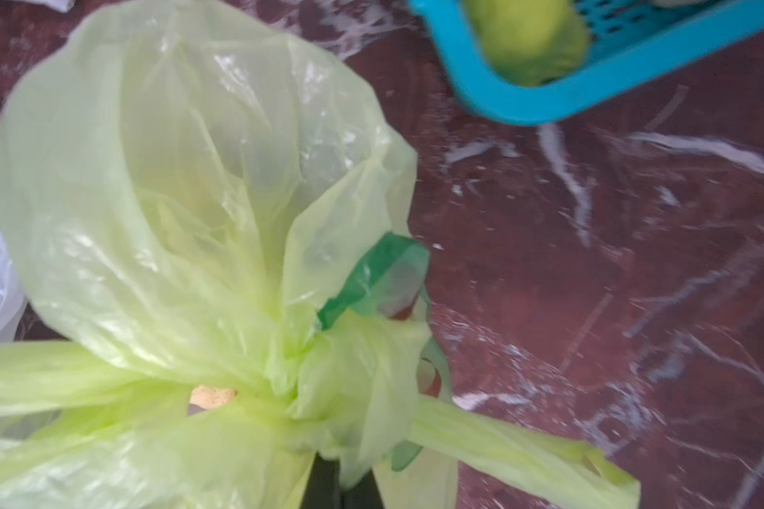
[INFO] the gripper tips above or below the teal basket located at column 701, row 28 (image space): below
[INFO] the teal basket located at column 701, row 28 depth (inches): 4.9
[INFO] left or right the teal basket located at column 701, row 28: right
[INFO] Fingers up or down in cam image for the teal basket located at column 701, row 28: up
